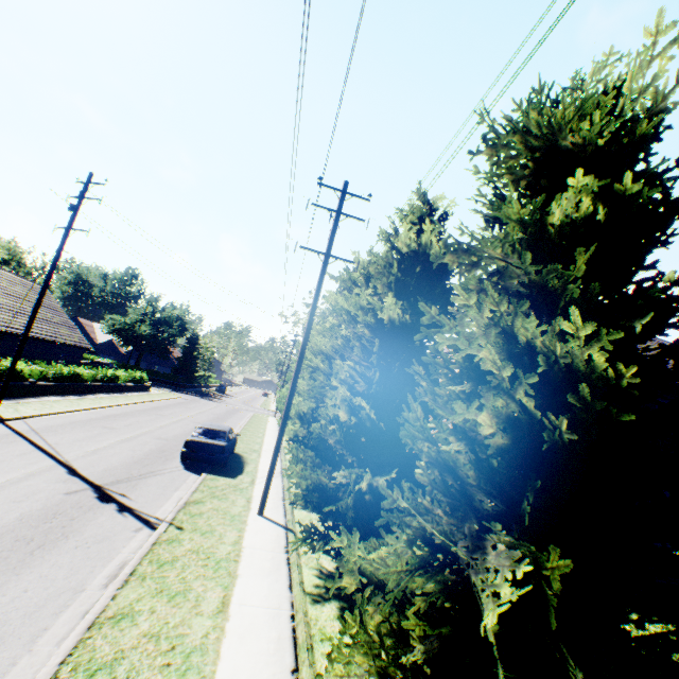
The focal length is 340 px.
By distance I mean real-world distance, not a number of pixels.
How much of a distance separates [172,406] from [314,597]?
28454 mm

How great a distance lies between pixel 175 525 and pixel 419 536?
781 centimetres

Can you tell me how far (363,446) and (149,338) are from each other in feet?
193

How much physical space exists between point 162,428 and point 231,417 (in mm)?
13544

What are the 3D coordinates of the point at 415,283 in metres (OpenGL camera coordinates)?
(2.14, 1.57, -9.56)

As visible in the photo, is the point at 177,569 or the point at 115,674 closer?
the point at 115,674

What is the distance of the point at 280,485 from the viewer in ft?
47.3

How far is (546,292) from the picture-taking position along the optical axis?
356 cm

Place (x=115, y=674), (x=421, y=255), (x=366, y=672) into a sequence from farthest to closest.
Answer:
(x=421, y=255) → (x=115, y=674) → (x=366, y=672)

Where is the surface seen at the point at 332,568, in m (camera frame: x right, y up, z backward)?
(-0.18, -5.82, -8.64)

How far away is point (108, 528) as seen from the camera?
7965 mm

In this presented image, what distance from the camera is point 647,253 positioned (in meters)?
3.90

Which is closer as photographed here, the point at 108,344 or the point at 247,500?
the point at 247,500

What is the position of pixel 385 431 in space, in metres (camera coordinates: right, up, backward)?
(1.14, -2.27, -8.39)

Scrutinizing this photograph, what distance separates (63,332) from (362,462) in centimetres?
3037

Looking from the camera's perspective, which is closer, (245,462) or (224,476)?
(224,476)

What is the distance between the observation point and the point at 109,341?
62.1 m

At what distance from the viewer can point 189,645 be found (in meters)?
5.07

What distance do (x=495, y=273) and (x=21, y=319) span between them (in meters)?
30.8

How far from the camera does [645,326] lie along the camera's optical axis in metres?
3.23

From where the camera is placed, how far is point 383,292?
32.1ft

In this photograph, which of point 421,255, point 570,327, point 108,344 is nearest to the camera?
point 570,327

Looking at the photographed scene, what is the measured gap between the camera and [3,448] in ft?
37.3
